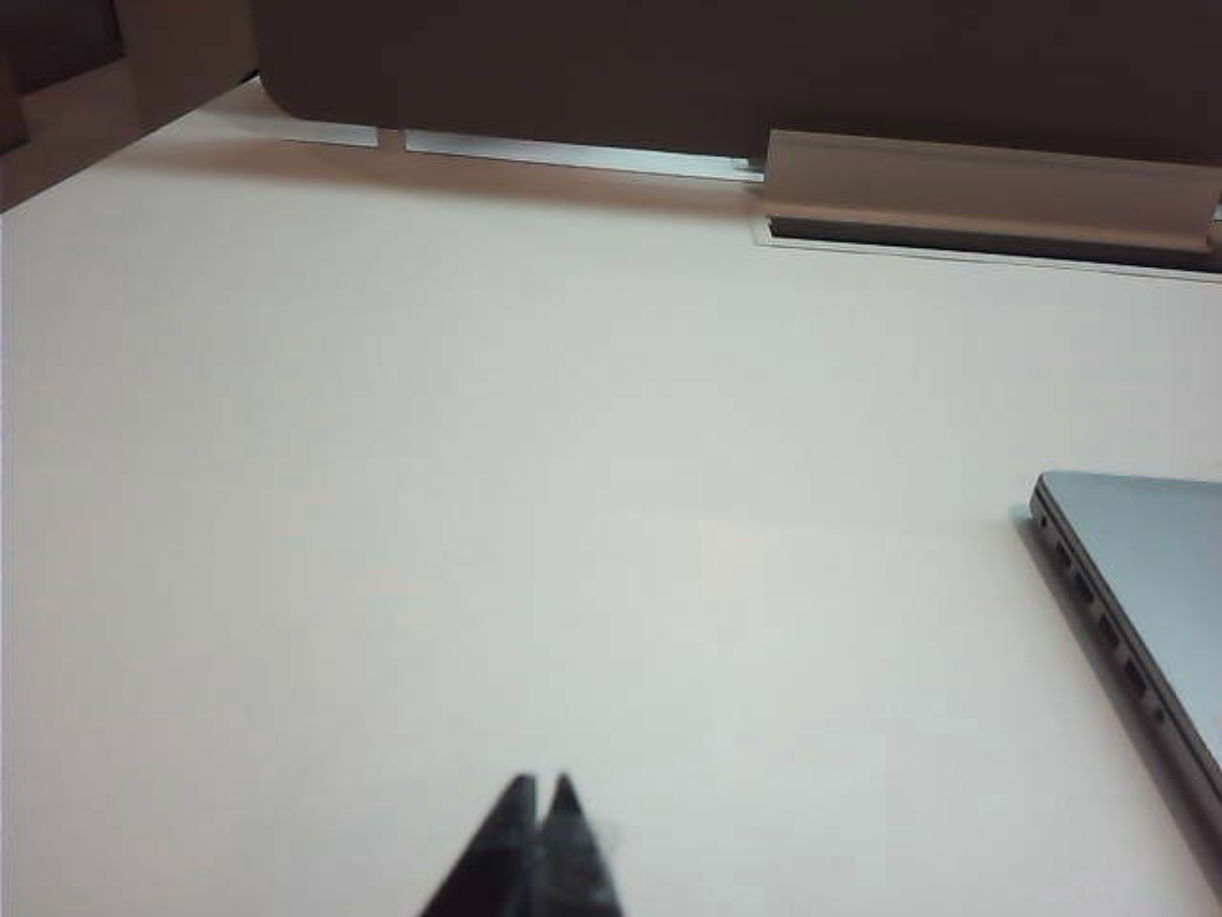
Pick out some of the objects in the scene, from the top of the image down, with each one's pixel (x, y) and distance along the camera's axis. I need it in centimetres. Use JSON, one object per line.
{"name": "dark desk divider panel", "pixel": [1127, 79], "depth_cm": 67.3}
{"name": "silver laptop", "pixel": [1140, 558], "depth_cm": 32.6}

